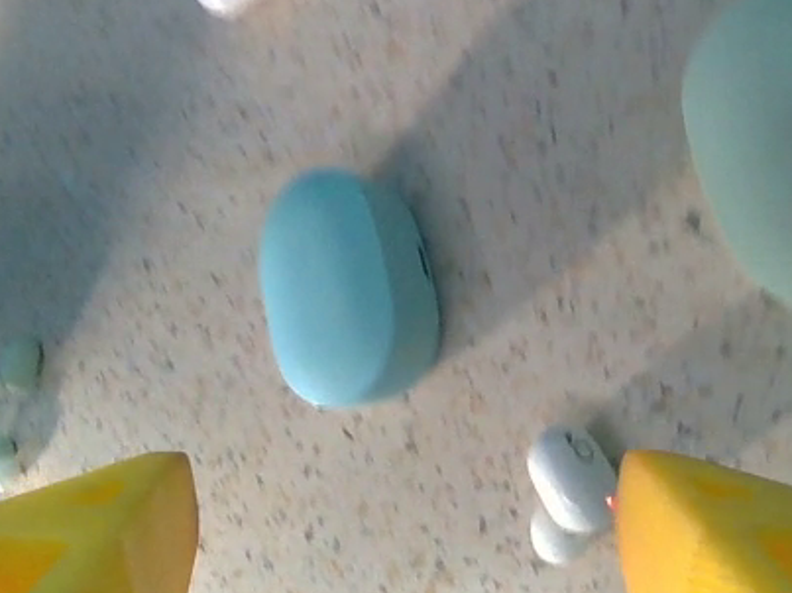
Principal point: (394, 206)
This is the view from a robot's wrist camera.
Suppose the camera sits at the origin with axes x forward, y left, z up. Where, in metres, is the white earbud?
Answer: (0.151, -0.035, -0.055)
